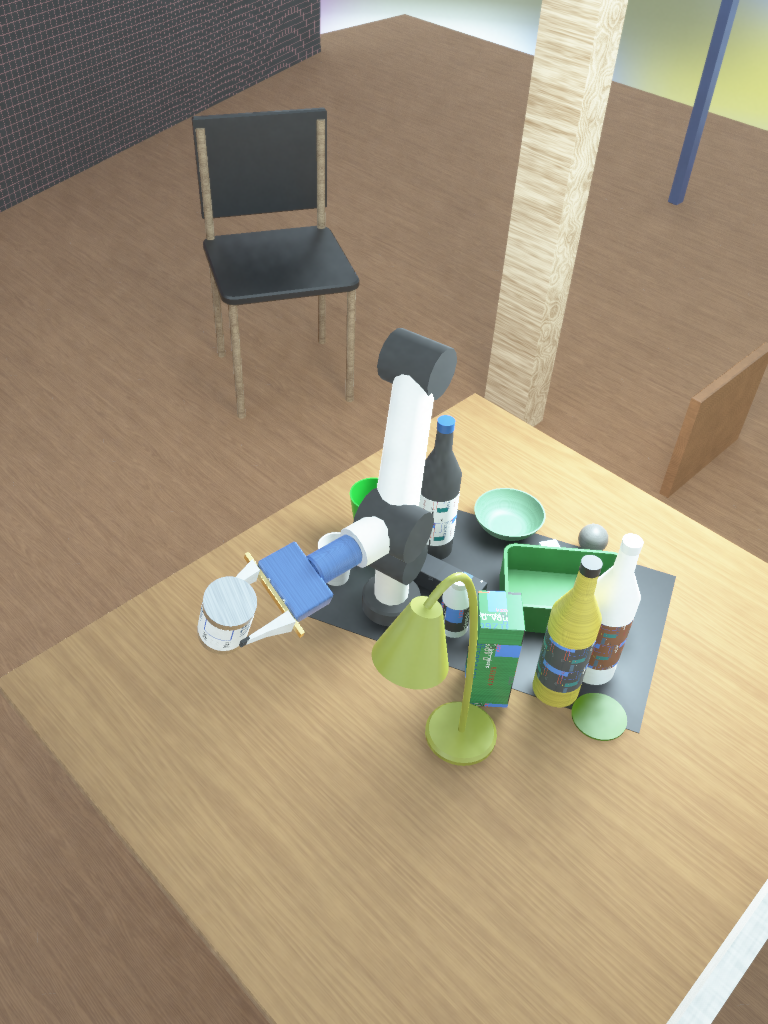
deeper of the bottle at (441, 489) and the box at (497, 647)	bottle
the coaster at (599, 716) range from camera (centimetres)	144
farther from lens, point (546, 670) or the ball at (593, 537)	ball at (593, 537)
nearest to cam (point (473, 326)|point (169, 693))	point (169, 693)
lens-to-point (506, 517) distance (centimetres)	177
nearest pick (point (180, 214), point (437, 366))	point (437, 366)
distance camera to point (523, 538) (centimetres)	170
